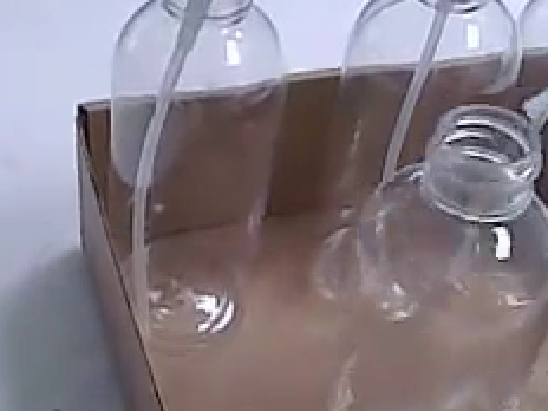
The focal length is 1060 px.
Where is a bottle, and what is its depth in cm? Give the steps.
Position in the image: (199, 64)
Endpoints: (117, 45), (282, 62)
Span in pixels = sqrt((282 - 117)^2 + (62 - 45)^2) = 166 px
Real span ≈ 4.0 cm
Depth = focal length * real span / span in pixels = 1060 * 4.0 / 166 = 25.5 cm
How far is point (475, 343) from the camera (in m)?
0.215
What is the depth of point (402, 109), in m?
0.274
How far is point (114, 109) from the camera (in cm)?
26.7
